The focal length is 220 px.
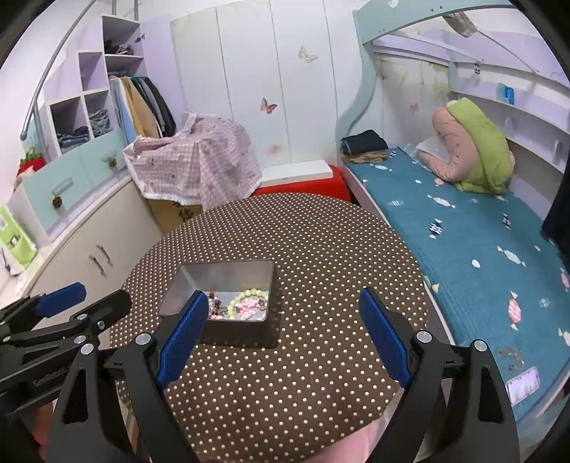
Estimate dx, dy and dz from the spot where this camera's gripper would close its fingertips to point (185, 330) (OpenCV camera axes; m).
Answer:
(-0.043, 0.004, -0.046)

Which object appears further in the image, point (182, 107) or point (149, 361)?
point (182, 107)

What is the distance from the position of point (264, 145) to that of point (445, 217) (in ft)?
4.47

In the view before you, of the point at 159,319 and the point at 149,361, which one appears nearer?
the point at 149,361

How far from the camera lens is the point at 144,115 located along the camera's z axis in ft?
3.33

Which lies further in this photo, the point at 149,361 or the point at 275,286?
the point at 275,286

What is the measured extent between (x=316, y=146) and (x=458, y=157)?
108.0 centimetres

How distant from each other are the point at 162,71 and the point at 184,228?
1.48 m

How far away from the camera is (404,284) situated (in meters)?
0.29

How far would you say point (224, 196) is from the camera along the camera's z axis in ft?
3.46

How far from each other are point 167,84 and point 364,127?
1.56 meters

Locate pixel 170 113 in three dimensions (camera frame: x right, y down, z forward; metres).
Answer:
(-0.812, -0.908, 1.279)

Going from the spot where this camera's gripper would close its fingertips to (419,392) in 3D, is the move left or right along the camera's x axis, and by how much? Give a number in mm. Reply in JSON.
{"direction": "right", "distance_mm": 41}

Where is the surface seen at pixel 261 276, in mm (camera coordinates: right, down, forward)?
(-27, 55, 299)

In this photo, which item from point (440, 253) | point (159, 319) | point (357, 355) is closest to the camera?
point (357, 355)

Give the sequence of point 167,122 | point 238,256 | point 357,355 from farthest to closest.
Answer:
point 167,122
point 238,256
point 357,355

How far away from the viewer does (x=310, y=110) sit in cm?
146.1

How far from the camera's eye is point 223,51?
113.3 cm

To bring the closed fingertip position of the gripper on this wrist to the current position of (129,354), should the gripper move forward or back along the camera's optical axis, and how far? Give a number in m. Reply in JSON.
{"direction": "back", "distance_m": 0.071}

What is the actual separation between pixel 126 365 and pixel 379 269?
1.112ft

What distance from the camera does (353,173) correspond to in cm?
137.3

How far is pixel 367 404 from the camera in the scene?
17.0 centimetres

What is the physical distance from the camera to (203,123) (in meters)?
1.33

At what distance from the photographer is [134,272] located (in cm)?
40.8

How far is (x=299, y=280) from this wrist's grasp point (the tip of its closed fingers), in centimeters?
20.8

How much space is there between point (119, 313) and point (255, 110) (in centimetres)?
167.2

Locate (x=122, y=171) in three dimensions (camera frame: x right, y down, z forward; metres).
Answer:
(-0.900, -0.369, 0.971)
